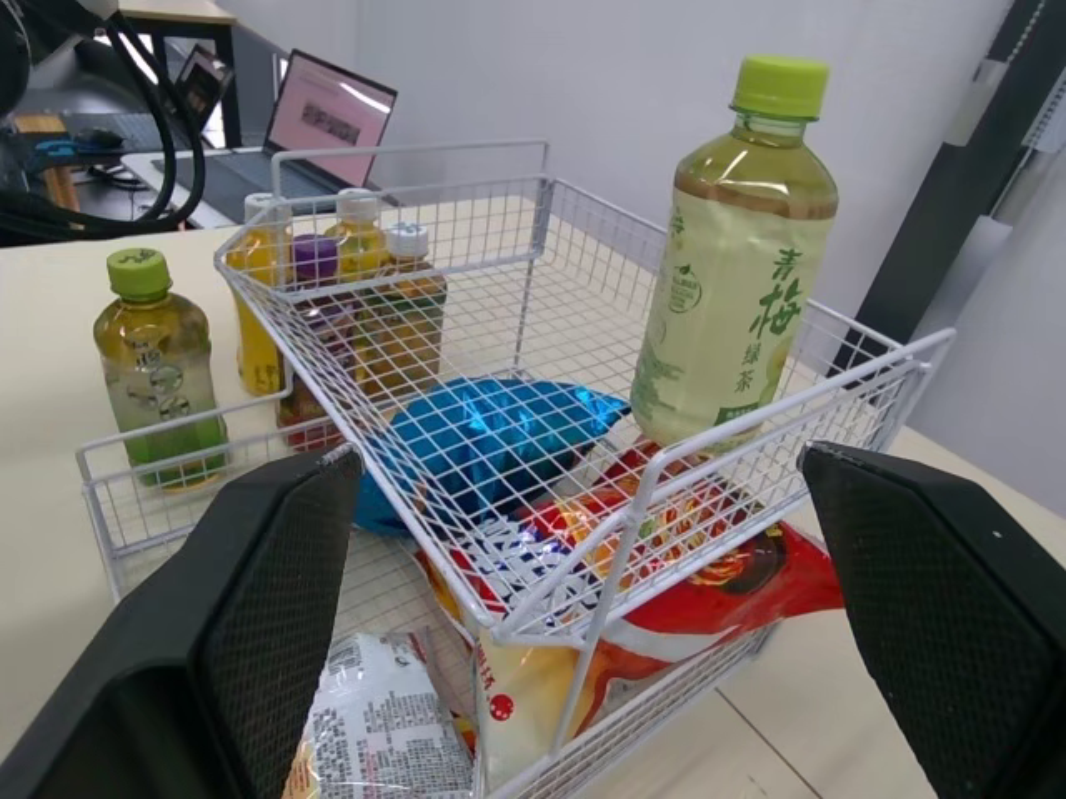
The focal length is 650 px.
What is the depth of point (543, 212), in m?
0.457
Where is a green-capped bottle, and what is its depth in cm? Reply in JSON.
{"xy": [753, 212], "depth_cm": 23.0}
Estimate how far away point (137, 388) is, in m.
0.393
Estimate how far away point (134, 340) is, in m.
0.379
